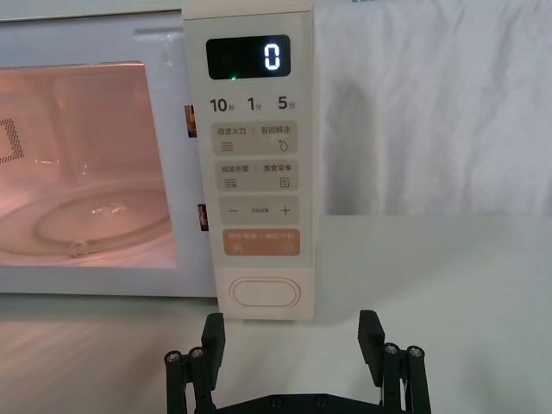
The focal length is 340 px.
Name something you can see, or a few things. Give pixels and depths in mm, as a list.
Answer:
- button [265,292]: 279 mm

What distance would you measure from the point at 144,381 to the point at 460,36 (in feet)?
1.880

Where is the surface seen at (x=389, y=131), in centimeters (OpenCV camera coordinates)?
(18.4, -12.5, 54.5)

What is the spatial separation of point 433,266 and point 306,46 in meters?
0.285

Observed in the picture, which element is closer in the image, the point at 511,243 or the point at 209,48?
the point at 209,48

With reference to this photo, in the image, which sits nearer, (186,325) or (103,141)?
(186,325)

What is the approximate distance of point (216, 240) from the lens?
0.262 m

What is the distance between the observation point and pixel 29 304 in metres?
0.338

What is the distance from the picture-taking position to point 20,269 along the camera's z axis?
0.328 meters

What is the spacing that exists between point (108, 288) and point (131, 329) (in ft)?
0.164

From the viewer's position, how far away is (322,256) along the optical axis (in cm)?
40.7

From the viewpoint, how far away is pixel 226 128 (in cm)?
22.9

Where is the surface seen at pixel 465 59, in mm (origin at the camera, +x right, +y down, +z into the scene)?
(278, -220, 492)

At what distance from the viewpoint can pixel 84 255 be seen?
34.0cm

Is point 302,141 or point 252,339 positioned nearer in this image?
point 302,141

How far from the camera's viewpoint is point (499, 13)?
0.467 m

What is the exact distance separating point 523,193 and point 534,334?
35.2cm

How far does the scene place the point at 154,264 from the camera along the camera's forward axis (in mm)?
316
